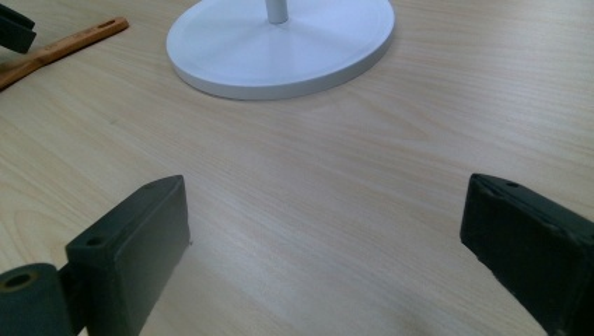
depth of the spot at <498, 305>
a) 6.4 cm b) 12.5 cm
b)
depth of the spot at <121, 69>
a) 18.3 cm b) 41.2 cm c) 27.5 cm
c)
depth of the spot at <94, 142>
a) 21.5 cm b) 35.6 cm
a)
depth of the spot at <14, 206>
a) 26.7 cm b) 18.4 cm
b)
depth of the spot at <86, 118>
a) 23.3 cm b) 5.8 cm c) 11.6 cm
a)
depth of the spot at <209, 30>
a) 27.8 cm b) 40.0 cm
a)
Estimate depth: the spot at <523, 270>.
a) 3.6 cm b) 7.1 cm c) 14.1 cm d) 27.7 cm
b)
